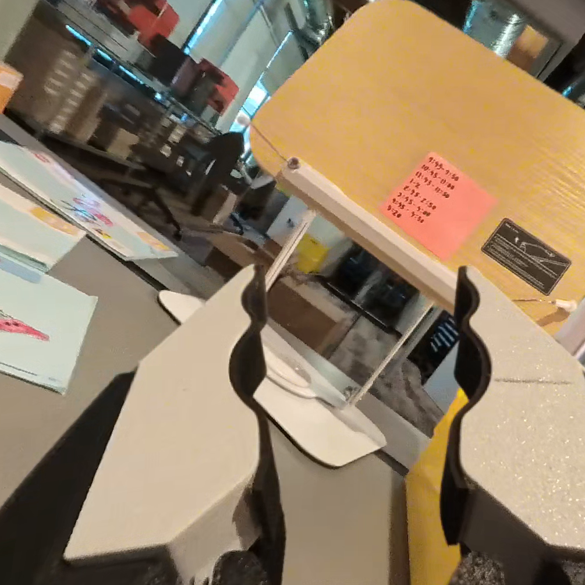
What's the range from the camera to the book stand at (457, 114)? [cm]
42.6
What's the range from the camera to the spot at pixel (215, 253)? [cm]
324.9
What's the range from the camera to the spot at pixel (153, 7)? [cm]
395.0
